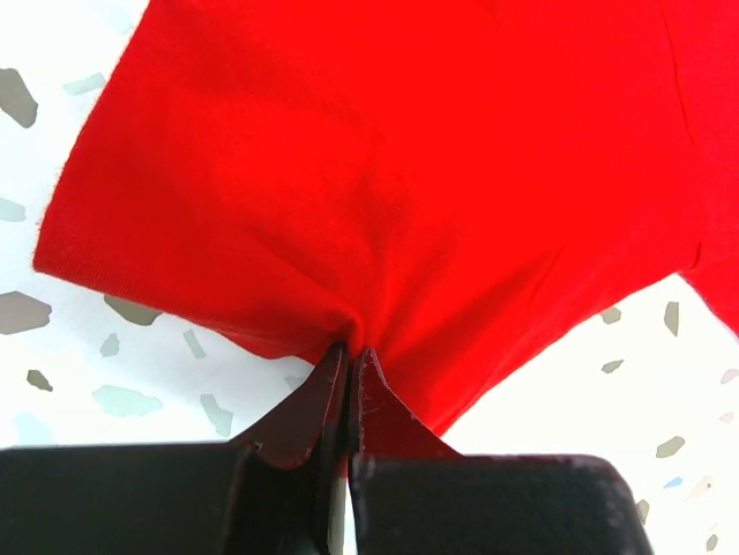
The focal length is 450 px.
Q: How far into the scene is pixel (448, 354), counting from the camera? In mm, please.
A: Approximately 157 mm.
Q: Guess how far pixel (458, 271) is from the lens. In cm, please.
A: Roughly 15.1 cm from the viewpoint.
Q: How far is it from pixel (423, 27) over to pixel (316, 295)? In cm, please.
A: They're about 8.4 cm apart.
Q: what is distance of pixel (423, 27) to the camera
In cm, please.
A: I'd say 12.6 cm.
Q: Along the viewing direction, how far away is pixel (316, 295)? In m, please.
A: 0.143 m, roughly.
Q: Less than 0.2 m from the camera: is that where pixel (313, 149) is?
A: yes
